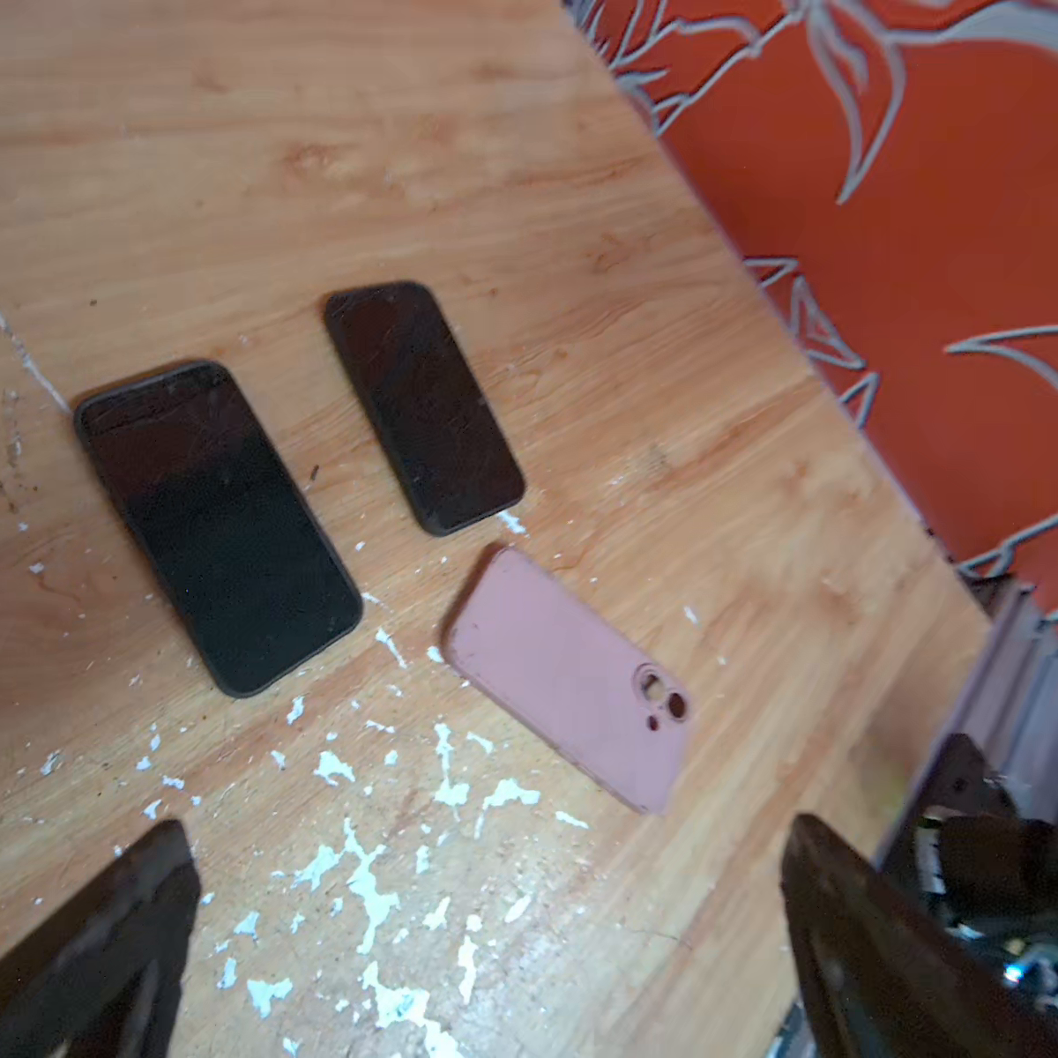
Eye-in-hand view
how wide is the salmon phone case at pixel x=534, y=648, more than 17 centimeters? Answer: Nope.
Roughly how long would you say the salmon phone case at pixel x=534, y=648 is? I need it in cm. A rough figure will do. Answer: 15
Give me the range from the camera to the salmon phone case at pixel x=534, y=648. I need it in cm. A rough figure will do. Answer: 32
